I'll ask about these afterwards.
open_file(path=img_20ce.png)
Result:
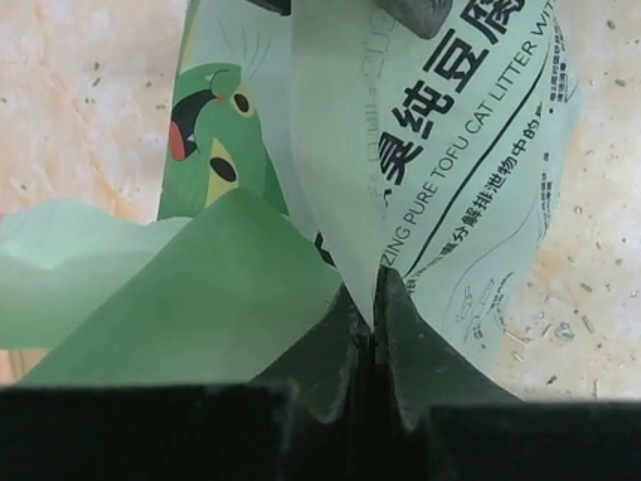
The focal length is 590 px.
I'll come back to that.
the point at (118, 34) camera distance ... 0.363 m
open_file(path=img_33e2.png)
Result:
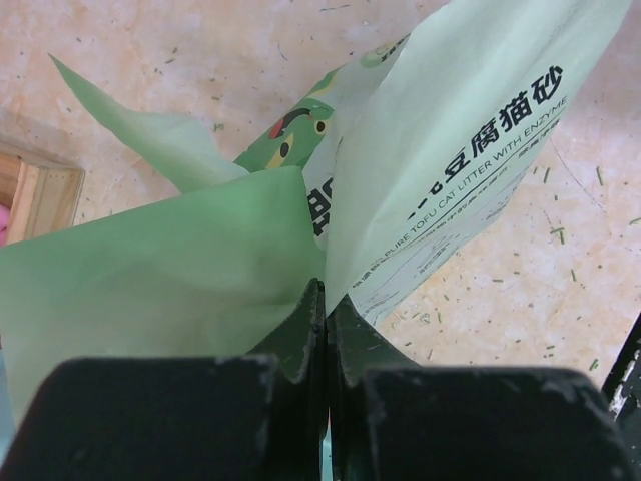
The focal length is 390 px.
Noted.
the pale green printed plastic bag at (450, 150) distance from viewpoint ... 0.113 m
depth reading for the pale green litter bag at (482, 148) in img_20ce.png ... 0.132 m
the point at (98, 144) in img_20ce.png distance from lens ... 0.391 m
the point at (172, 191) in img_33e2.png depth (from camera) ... 0.352 m
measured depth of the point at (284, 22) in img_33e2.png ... 0.325 m
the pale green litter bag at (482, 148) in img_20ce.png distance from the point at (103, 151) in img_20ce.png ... 0.315 m
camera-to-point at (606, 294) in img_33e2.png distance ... 0.327 m
